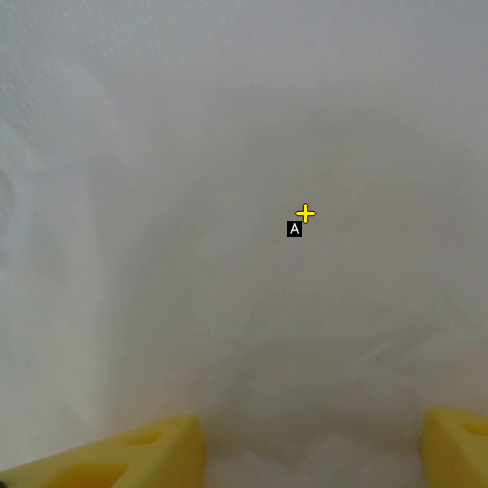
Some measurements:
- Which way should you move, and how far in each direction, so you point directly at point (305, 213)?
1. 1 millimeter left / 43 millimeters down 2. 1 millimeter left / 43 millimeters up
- 2
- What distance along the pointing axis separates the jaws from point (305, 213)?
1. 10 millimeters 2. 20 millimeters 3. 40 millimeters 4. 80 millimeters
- 2
